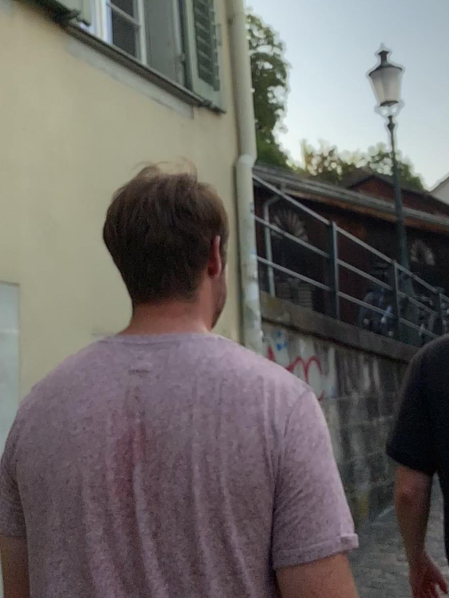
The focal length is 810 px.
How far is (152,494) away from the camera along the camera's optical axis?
3.32 ft

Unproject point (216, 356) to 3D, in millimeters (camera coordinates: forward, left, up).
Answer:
(1099, 11, -77)

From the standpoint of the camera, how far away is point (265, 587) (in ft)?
3.42

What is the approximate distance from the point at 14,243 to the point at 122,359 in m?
2.30

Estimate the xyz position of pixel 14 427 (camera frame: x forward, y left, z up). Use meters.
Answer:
(1.15, 0.30, -0.18)

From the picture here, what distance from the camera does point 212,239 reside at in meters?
1.23

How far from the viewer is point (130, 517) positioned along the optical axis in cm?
103

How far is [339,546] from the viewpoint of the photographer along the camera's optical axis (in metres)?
1.06

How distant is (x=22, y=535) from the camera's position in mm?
1087

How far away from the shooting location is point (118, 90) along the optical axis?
4.11 meters

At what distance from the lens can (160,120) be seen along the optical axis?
452 cm

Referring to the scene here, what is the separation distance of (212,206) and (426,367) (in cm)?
93

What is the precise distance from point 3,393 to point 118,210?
6.82ft

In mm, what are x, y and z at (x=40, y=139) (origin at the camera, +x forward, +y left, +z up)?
(3491, 805, 700)

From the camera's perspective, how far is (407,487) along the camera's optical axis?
2000mm

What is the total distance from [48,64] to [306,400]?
2.87 metres
